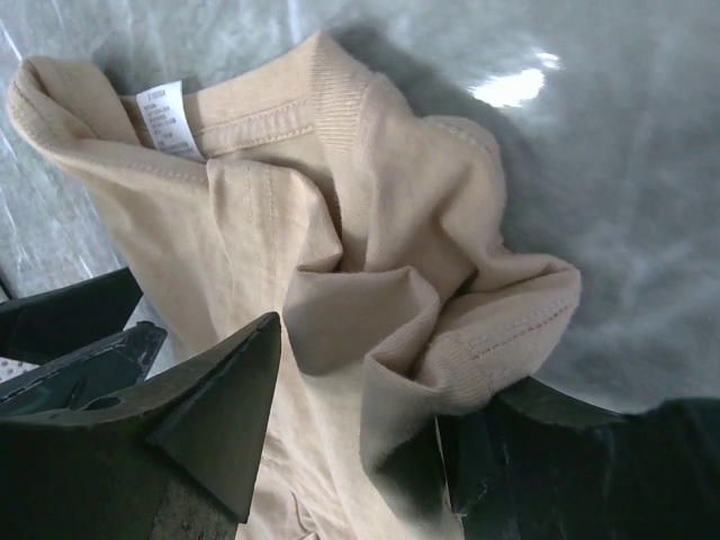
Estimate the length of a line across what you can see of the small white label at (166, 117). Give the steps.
Physical size: about 2.8 cm
Edges: (157, 85), (178, 157)
Size in the image = sqrt((178 - 157)^2 + (157 - 85)^2) = 75 px
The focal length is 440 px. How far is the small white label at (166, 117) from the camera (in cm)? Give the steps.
Depth = focal length * physical size / size in the image = 440 * 2.8 / 75 = 16.4 cm
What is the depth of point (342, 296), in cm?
12.5
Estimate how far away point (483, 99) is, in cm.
10.9
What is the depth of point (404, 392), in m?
0.09
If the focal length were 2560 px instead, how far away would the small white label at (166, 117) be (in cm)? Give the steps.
Depth = focal length * physical size / size in the image = 2560 * 2.8 / 75 = 95.6 cm
